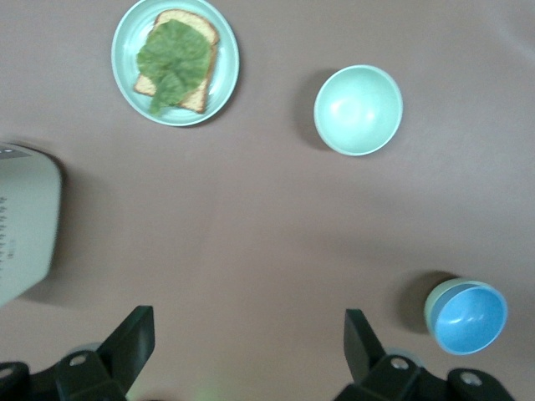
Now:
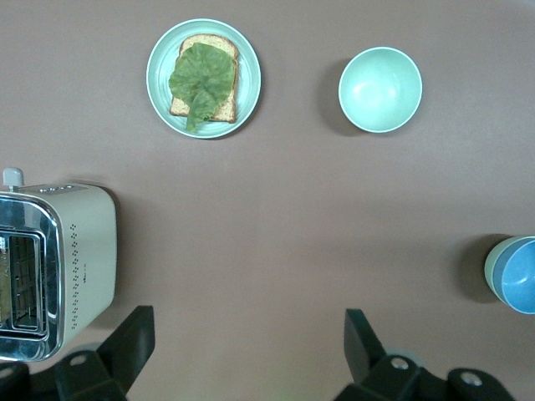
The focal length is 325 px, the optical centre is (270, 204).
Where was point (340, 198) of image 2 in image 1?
[300, 211]
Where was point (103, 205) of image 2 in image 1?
[47, 177]
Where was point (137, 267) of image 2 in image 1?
[78, 245]
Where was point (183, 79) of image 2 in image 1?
[153, 57]
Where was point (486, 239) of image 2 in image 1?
[434, 275]
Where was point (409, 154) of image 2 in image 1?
[376, 179]
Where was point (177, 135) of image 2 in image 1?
[139, 115]
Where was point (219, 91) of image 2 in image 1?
[190, 77]
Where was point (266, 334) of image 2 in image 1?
[203, 332]
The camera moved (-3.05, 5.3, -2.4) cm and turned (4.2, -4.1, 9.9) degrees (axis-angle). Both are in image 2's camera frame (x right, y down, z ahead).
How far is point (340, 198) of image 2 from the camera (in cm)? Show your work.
Match in image 1: (300, 211)
Lens distortion: small
With the camera's turn undone = (300, 211) rotated by (-4.2, 4.1, -9.9) degrees = (327, 228)
Shift in y = 228 - 198 = 30 px
Pixels from centre = 228 - 204 = 24 px
Depth = (focal length * move down - pixels from centre * move ahead) / shift = (325 * 5.3 - 24 * (-2.4)) / 30 = (1722.5 - (-57.6)) / 30 = 1780.1 / 30 = 59.3 cm
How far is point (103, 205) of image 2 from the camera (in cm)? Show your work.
Match in image 1: (47, 177)
Lens distortion: small
With the camera's turn undone = (47, 177) rotated by (-4.2, 4.1, -9.9) degrees = (80, 237)
Shift in y = 237 - 205 = 32 px
Pixels from centre = 237 - 204 = 33 px
Depth = (focal length * move down - pixels from centre * move ahead) / shift = (325 * 5.3 - 33 * (-2.4)) / 32 = (1722.5 - (-79.2)) / 32 = 1801.7 / 32 = 56.3 cm
